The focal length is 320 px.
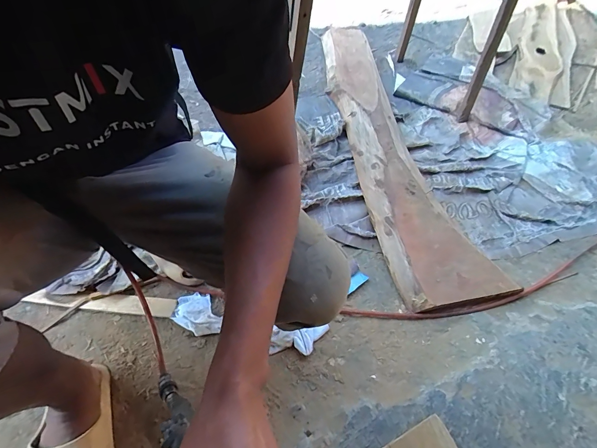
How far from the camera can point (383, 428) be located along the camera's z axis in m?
0.483

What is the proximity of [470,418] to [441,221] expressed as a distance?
16.49 inches

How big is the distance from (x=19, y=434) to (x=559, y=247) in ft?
3.764

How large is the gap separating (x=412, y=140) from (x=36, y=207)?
0.949 meters

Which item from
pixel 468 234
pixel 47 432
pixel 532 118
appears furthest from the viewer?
pixel 532 118

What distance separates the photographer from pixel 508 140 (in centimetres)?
101.5

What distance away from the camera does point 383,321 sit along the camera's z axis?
0.657m

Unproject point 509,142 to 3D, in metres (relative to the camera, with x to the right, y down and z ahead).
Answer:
(0.678, -0.262, 1.013)

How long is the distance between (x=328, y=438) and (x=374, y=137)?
0.752 meters

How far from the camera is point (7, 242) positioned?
11.02 inches

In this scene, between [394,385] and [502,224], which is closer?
[394,385]

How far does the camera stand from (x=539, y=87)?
115.4 centimetres

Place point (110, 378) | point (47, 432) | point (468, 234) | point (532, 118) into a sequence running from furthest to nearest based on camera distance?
point (532, 118) > point (468, 234) > point (110, 378) > point (47, 432)

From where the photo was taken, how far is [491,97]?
1.137m

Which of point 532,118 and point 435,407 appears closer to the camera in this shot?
point 435,407

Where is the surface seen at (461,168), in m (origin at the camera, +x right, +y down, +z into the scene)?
(0.484, -0.165, 0.936)

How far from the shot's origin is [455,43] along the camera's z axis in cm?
131.3

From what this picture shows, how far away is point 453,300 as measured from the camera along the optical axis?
0.636 metres

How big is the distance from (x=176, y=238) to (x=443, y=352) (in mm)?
523

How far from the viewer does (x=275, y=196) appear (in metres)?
0.346

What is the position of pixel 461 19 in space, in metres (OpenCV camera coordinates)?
(0.733, -0.918, 1.418)

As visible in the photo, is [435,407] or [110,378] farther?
[110,378]

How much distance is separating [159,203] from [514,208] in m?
0.889
